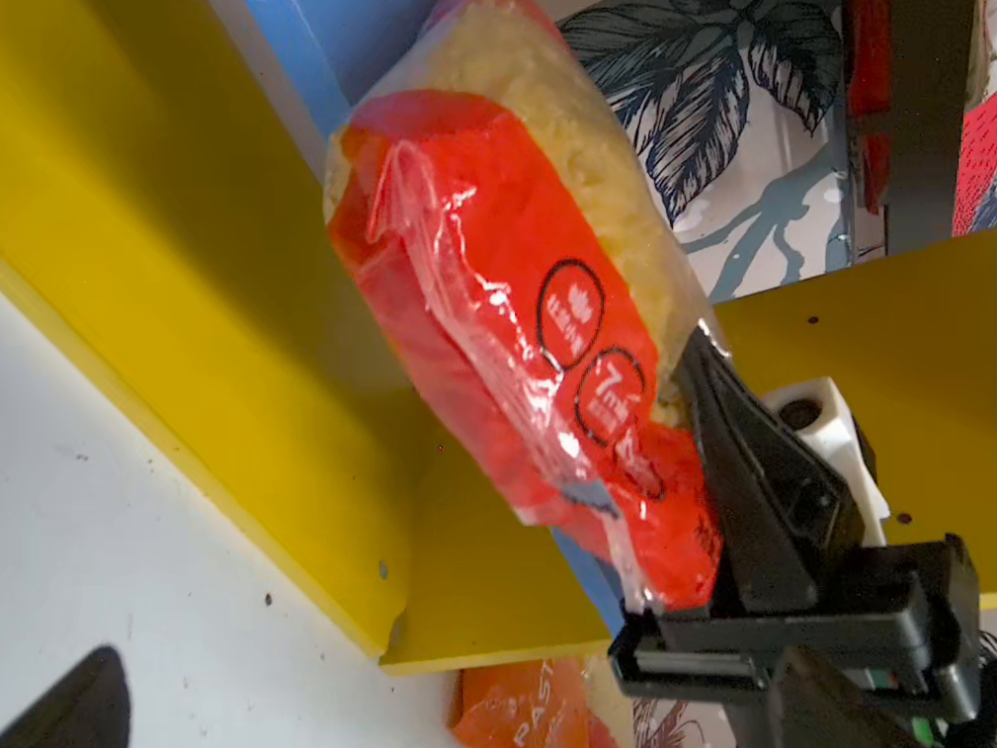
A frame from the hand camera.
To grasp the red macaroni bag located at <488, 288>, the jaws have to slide right.
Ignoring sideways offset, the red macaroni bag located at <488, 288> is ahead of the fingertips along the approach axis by 0.063 metres.
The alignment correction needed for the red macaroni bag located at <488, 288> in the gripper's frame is 0.010 metres right and 0.026 metres up.
